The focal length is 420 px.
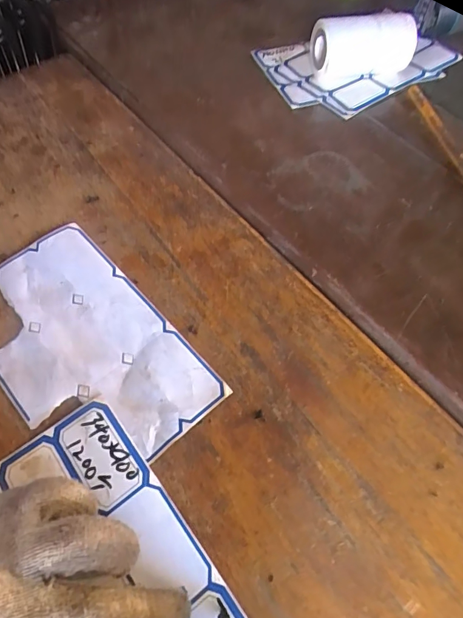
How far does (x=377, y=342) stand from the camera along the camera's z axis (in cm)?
32.2

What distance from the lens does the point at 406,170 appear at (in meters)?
0.420

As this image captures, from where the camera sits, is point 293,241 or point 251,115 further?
point 251,115

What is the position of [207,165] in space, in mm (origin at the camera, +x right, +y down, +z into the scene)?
(-23, -140, 408)

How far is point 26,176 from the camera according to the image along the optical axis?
38.9 centimetres

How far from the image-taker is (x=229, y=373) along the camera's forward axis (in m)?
0.306

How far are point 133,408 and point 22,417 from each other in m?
0.074

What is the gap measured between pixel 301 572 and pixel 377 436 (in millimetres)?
98

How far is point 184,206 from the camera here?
14.89 inches

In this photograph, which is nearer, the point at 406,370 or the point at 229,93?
the point at 406,370

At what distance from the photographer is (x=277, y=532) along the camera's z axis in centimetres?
25.7

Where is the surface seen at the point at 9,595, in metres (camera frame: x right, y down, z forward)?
(-0.100, 0.129, 0.189)

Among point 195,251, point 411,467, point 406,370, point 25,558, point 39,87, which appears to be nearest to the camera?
point 25,558

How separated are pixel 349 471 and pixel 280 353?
9.3 centimetres

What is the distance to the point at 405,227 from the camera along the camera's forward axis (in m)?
0.380

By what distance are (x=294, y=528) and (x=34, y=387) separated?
0.647ft

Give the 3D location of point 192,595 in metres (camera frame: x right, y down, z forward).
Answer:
(-0.023, 0.164, 0.240)

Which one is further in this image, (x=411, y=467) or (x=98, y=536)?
(x=411, y=467)

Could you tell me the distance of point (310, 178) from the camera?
0.404m

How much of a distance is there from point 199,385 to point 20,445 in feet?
0.404

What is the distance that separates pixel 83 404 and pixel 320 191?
11.01 inches

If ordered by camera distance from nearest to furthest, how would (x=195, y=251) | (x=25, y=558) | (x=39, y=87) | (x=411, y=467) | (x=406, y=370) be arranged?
1. (x=25, y=558)
2. (x=411, y=467)
3. (x=406, y=370)
4. (x=195, y=251)
5. (x=39, y=87)

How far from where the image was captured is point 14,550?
0.202 metres
